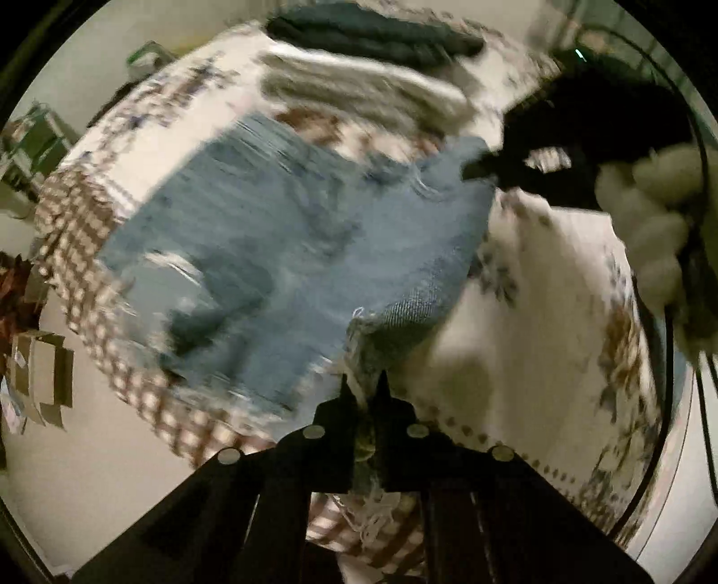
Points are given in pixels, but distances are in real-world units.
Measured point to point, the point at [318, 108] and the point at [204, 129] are 21.3 centimeters apart.
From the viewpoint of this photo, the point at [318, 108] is 37.7 centimeters away.
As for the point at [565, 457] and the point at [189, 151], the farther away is the point at [189, 151].
